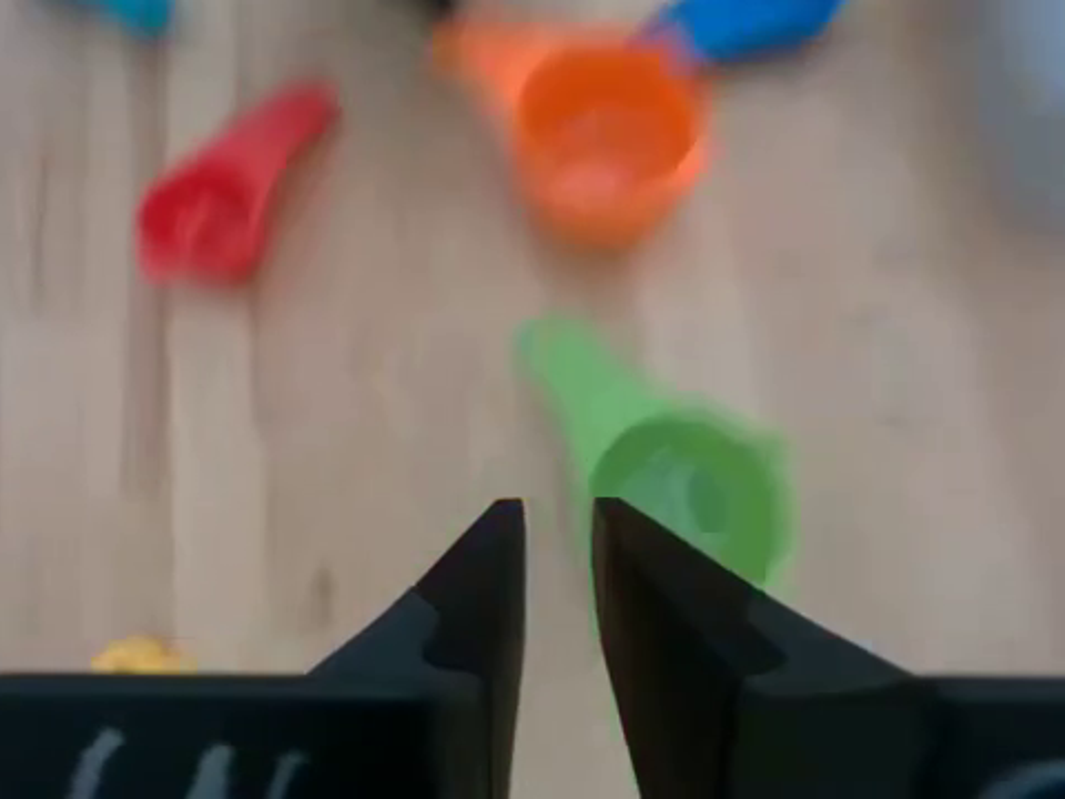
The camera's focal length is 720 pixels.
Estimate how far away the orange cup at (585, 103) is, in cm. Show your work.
Real size ≈ 8.1 cm
Edges: (510, 152), (667, 51)
Size in the image = √((667 − 510)² + (152 − 51)²) = 187 px
Depth = focal length × real size / size in the image = 720 × 8.1 / 187 = 31.2 cm
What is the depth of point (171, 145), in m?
0.387
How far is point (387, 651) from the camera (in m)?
0.062
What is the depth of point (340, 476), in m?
0.335
